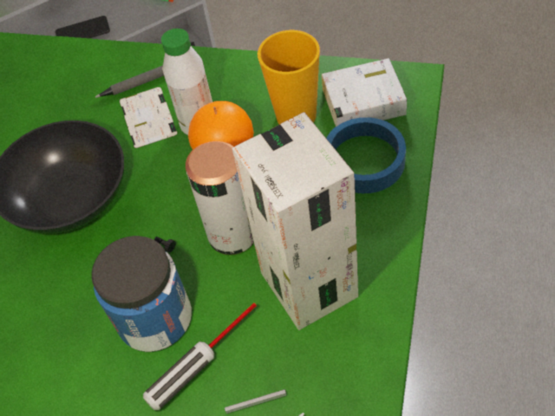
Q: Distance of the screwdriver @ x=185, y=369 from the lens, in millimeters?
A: 742
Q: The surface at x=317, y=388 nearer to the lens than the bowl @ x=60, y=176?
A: Yes
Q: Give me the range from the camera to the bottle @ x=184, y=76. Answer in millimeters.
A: 860
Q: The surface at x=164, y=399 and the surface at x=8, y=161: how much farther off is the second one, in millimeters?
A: 161
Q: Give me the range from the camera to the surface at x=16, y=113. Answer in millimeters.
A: 993
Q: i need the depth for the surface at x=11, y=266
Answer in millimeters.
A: 858
